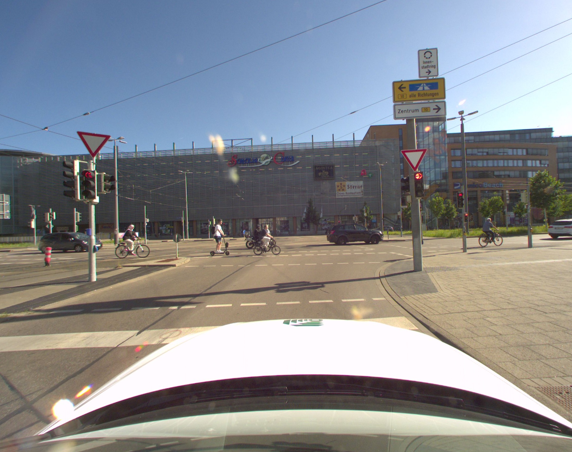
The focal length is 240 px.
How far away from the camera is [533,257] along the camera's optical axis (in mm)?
8751

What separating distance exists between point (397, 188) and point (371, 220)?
1023 centimetres

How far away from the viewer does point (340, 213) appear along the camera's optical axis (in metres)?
61.4

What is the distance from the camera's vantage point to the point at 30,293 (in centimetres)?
620

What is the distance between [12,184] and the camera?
2823 inches

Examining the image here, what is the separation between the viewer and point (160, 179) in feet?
220

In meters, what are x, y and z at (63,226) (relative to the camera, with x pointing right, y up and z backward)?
(-66.53, -0.03, -77.41)

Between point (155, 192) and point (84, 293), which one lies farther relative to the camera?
point (155, 192)

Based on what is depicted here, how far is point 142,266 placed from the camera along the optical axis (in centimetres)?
1001

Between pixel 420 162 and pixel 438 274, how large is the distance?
11.8 feet

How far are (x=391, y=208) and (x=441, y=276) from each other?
58.3 metres

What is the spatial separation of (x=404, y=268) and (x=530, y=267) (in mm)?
3529

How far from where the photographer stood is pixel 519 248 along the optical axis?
486 inches

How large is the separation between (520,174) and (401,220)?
35.0 meters

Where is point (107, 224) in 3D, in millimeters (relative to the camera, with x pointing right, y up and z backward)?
(-48029, 488, -69016)

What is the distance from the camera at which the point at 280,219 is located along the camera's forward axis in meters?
63.9

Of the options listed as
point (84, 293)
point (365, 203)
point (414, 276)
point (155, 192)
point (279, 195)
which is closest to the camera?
point (84, 293)

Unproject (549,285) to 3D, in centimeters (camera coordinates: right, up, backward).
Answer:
(567, -127, -490)

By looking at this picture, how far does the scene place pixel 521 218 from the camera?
64.1m

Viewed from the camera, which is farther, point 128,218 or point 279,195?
point 128,218

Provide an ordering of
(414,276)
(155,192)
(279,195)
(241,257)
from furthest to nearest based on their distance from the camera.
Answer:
(155,192) > (279,195) > (241,257) > (414,276)

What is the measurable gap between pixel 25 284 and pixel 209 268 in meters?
4.92

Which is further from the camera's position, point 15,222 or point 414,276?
point 15,222
